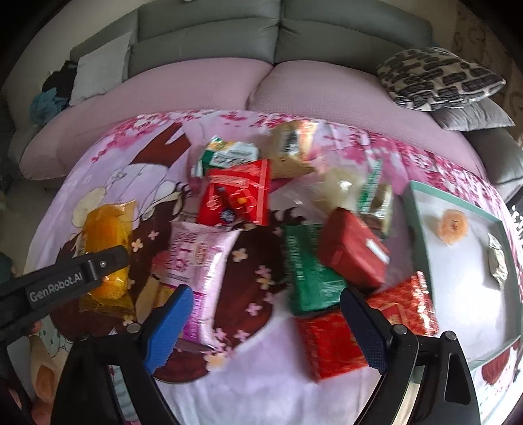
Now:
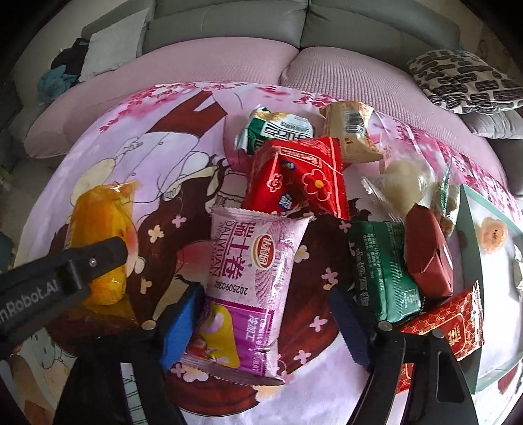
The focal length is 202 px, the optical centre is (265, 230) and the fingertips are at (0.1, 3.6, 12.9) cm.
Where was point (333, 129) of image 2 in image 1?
[271, 151]
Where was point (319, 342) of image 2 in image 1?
[254, 324]
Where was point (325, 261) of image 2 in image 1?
[260, 260]
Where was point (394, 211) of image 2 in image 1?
[323, 214]
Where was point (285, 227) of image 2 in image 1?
[218, 236]
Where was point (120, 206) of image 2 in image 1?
[122, 220]
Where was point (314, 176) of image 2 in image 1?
[239, 195]
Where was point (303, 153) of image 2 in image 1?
[234, 177]
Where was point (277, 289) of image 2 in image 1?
[208, 279]
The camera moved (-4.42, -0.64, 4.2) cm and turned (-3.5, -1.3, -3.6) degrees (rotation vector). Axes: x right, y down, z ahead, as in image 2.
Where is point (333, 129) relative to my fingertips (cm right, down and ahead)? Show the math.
In image 1: (271, 151)
Lens distortion: too large to triangulate
Estimated depth: about 16.1 cm
Right of the camera: about 6.3 cm
Down from the camera: about -9.2 cm
Offset = (right, down, depth) - fingertips = (6.3, -9.2, 16.1) - (0.1, 3.6, 12.9) = (6.2, -12.8, 3.2) cm
Between the fingers? no
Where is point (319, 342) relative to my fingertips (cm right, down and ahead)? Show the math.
In image 1: (254, 324)
Lens distortion: too large to triangulate
Estimated depth: about 11.3 cm
Right of the camera: about 3.5 cm
Down from the camera: about 7.2 cm
Offset = (right, down, depth) - fingertips = (3.5, 7.2, 11.3) - (0.1, 3.6, 12.9) = (3.4, 3.6, -1.6) cm
Between the fingers? no
